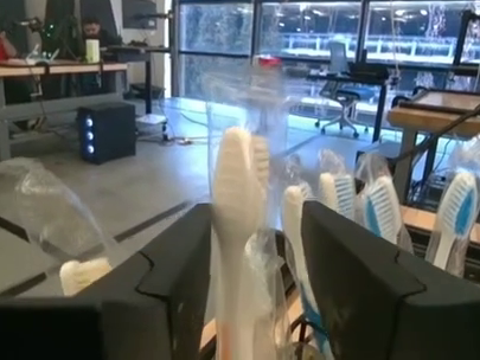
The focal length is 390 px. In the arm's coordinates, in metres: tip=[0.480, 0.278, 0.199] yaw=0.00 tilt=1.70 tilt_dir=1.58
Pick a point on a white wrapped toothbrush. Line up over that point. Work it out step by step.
White wrapped toothbrush: pixel (237, 187)
Spot straight below the gripper: (260, 217)
Gap right in the image ~ -0.007 m
Gap up in the image ~ 0.002 m
Image right, in the arm's axes = (cos(yaw), sin(yaw)) = (cos(0.00), sin(0.00)) = (1.000, 0.000)
Image up, in the arm's axes = (-sin(yaw), cos(yaw)) = (0.000, 1.000)
Move = gap right * image right + gap up * image up = -0.007 * (1.000, 0.000) + 0.002 * (0.000, 1.000) = (-0.007, 0.002) m
Goal = tip + move = (0.480, 0.278) + (-0.007, 0.002) = (0.473, 0.280) m
Distance to move = sqrt((-0.007)**2 + 0.002**2) = 0.007 m
Lined up before moving (within 0.02 m)? 0.007 < 0.02, so yes
